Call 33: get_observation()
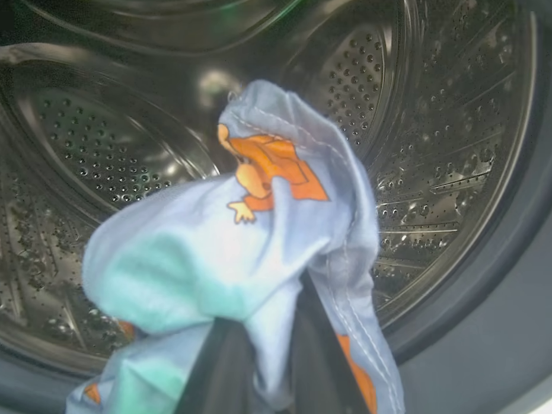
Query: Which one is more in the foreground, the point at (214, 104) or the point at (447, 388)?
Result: The point at (447, 388)
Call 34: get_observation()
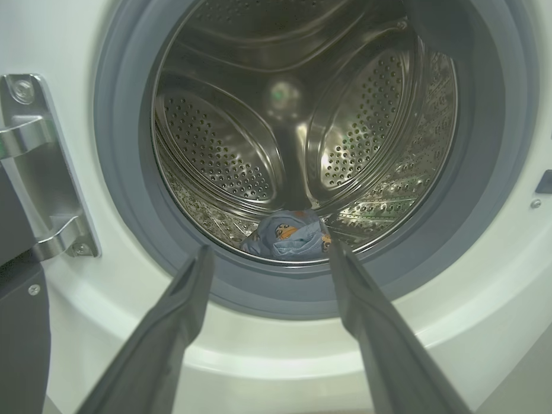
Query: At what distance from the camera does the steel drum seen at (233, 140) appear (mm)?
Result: 524 mm
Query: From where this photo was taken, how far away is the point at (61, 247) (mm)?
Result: 205 mm
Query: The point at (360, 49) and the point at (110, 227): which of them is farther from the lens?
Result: The point at (360, 49)
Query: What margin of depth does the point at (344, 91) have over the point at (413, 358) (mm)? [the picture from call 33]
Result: 148 mm
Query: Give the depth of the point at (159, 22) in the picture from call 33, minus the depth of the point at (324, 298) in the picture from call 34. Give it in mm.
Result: -52 mm
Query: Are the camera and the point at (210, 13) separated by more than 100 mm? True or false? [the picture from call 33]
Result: True
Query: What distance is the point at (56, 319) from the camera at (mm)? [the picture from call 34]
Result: 247 mm
